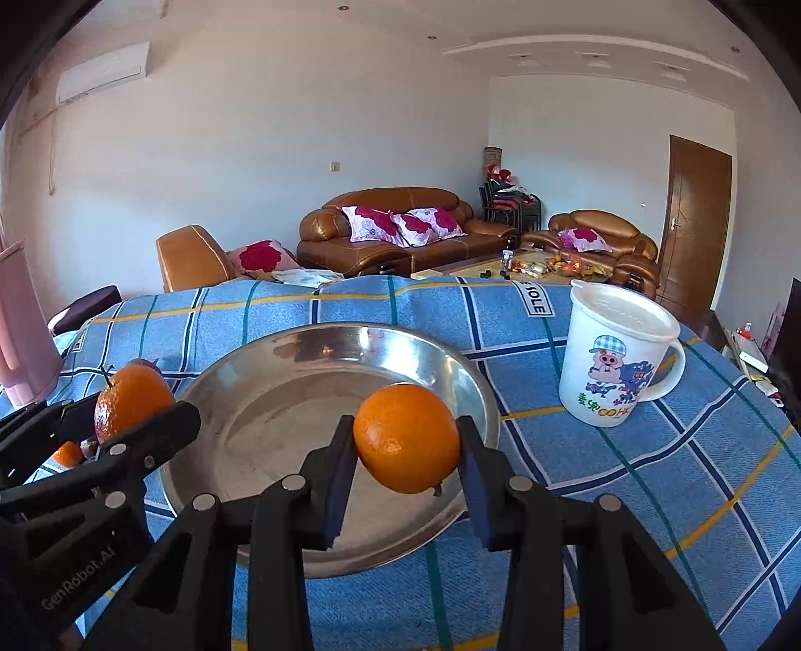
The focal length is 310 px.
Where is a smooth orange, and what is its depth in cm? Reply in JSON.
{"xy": [407, 437], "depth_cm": 9.4}
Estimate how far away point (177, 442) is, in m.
0.096
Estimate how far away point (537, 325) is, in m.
0.297
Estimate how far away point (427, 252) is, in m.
2.317
